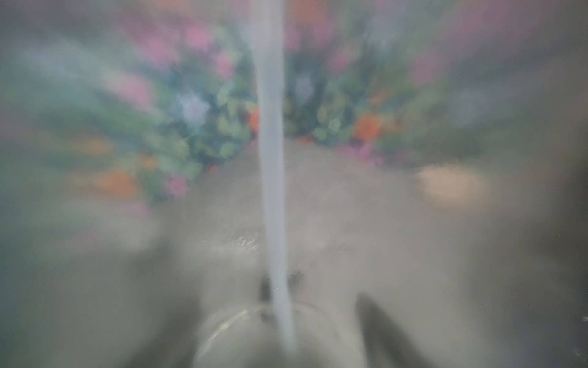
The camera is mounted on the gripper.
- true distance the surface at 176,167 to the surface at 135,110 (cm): 16.1
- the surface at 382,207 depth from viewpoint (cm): 49.1
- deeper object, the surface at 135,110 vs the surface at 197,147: surface at 197,147
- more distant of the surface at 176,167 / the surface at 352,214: surface at 176,167
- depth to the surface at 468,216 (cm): 44.7
